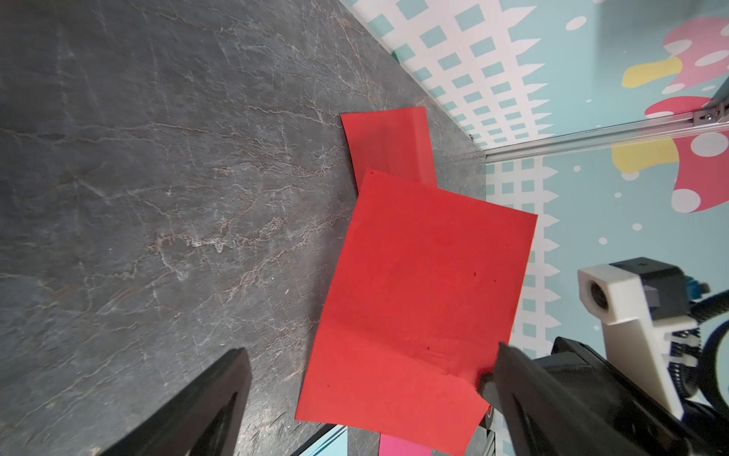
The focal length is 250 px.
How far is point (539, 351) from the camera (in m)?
0.65
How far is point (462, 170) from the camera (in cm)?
55.0
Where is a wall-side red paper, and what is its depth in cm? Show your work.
Position in the image: (416, 323)
Opposite edges: (386, 433), (452, 193)
Size in pixels = √((452 - 386)² + (433 - 193)²) = 249 px
True size ≈ 20.2 cm
Depth = focal length × true size / size in pixels = 250 × 20.2 / 249 = 20.3 cm
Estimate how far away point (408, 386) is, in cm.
21.2
